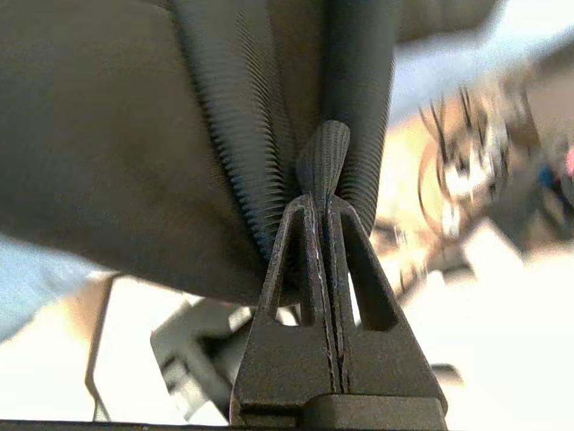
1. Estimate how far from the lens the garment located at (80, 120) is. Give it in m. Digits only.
0.173
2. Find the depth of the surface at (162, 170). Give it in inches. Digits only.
6.8
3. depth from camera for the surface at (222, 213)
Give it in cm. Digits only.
16.9
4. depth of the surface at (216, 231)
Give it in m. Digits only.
0.166
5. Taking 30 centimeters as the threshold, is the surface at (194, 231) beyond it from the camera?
No
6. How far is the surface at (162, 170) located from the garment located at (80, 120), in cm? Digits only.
4.4
